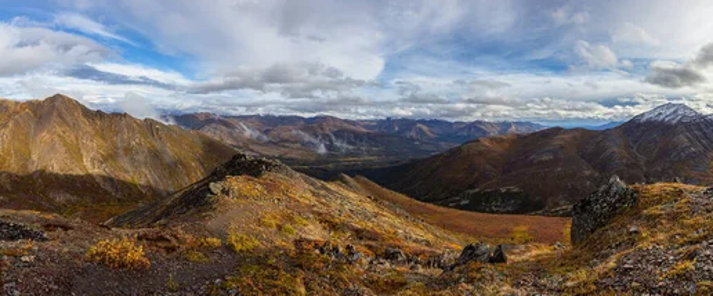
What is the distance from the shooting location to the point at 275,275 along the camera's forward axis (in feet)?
70.1

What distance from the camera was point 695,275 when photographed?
1548 cm

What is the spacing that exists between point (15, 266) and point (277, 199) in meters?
35.5

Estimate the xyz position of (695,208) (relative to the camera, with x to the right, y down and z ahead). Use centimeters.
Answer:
(2247, 401, 2583)

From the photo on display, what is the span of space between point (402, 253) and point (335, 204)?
3436 cm

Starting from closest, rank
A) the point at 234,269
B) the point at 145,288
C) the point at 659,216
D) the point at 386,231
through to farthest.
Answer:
the point at 145,288
the point at 234,269
the point at 659,216
the point at 386,231

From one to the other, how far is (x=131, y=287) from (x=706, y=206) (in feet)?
112

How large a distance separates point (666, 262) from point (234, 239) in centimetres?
2531

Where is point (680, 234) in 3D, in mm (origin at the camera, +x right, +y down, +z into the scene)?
(18291, 4903, 22001)

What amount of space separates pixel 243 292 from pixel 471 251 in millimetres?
21844

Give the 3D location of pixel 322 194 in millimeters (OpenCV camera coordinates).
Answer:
(-6824, 9261, 75502)

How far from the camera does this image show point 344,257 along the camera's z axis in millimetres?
30073

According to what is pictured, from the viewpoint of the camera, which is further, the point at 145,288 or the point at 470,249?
the point at 470,249

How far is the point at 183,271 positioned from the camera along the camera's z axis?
20483mm

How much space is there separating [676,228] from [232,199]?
126 feet

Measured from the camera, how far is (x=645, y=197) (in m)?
32.1

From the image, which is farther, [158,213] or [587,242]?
[158,213]

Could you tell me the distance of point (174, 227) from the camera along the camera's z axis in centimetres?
2990

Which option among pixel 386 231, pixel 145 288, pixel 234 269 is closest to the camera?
pixel 145 288

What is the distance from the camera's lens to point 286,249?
98.3 ft

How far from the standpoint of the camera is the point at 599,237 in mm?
28824

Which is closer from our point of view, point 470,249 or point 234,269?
point 234,269

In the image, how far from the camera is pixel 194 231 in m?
29.2
